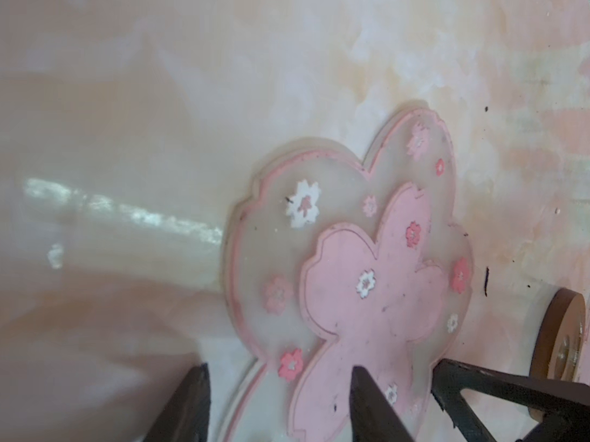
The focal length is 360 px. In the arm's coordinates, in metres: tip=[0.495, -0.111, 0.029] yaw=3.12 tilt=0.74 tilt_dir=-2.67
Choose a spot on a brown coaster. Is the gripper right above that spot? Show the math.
Brown coaster: at (561, 337)
Spot straight below the gripper: (251, 357)
Offset right in the image ≈ 0.294 m
Offset up in the image ≈ -0.099 m (measured in the arm's xy plane; from this camera angle, the point appears above the landing spot)
Image right, in the arm's axes = (cos(yaw), sin(yaw)) = (cos(3.12), sin(3.12)) = (-1.000, 0.022)
Image up, in the arm's axes = (-sin(yaw), cos(yaw)) = (-0.022, -1.000)
Move = offset right · image right + offset up · image up = 0.294 · (-1.000, 0.022) + (-0.099) · (-0.022, -1.000) = (-0.292, 0.105) m
Target = tip + move = (0.495, -0.111) + (-0.292, 0.105) = (0.203, -0.006) m
Distance to move = √((-0.292)² + 0.105²) = 0.310 m
Lined up (within 0.02 m)? 0.310 ≥ 0.02, so no
